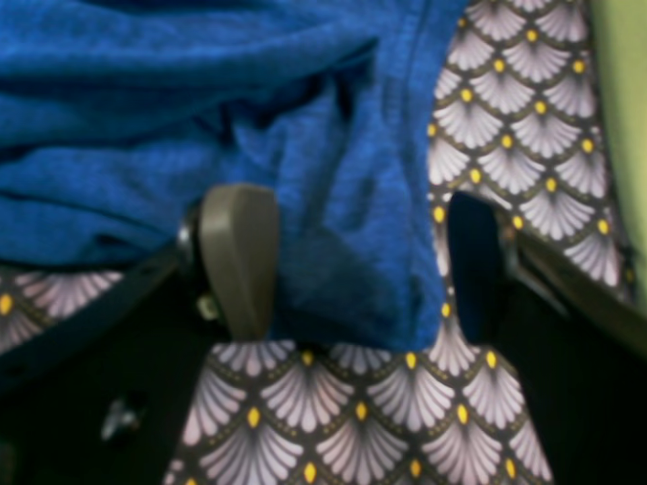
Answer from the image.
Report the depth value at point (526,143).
Approximately 6.6 inches
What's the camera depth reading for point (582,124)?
Approximately 6.5 inches
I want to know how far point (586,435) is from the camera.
Approximately 2.4 inches
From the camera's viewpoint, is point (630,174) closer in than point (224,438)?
No
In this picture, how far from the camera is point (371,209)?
Approximately 5.3 inches
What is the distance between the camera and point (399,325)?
Approximately 5.0 inches
